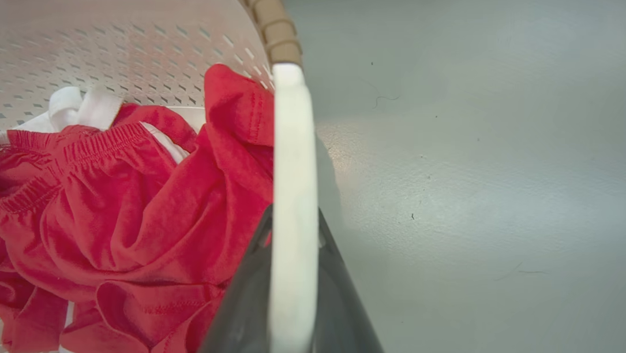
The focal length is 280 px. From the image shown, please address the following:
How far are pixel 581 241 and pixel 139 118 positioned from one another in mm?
319

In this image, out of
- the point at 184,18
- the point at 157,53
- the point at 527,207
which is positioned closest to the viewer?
the point at 184,18

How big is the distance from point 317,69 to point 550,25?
17.9 centimetres

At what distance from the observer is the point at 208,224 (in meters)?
0.158

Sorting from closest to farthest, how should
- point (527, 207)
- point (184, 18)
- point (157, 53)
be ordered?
point (184, 18) → point (157, 53) → point (527, 207)

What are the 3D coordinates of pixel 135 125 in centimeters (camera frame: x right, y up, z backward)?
(-10.8, 3.1, -17.4)

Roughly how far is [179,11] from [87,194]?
112mm

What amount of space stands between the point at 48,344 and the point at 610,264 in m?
0.397

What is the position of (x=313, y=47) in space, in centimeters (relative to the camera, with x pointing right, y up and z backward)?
(0.0, 10.5, -24.6)

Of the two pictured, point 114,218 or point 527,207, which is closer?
point 114,218

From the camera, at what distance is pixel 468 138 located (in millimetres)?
221

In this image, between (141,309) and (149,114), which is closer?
(141,309)

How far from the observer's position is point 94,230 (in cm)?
15.4

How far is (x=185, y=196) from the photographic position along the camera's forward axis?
0.156 m

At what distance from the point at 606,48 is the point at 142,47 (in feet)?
1.054

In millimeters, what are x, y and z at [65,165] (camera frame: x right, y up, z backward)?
(-150, 7, -167)

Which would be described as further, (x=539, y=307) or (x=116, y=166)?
(x=539, y=307)

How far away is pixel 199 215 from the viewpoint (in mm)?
160

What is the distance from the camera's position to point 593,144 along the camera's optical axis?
0.684 feet

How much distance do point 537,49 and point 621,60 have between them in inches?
2.42

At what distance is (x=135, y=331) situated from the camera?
151mm

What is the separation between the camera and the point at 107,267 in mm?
151

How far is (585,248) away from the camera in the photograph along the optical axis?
198 millimetres
